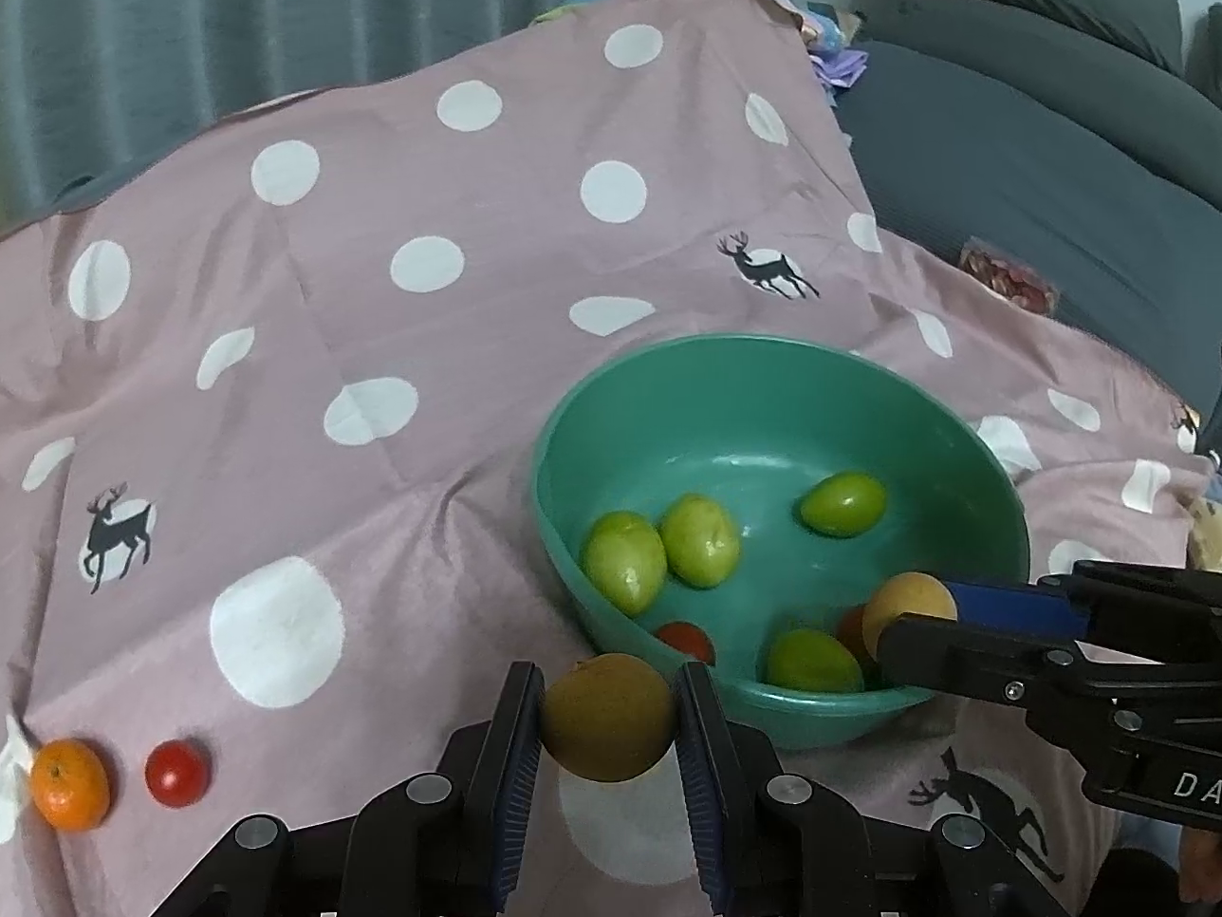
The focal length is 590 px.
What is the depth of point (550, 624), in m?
0.223
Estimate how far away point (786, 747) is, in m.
0.197
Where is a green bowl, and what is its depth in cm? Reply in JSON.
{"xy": [744, 421], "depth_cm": 31.1}
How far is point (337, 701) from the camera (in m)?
0.230
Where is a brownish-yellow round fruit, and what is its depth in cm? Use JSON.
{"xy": [612, 717], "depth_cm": 10.4}
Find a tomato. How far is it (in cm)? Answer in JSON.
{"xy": [175, 768], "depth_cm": 17.9}
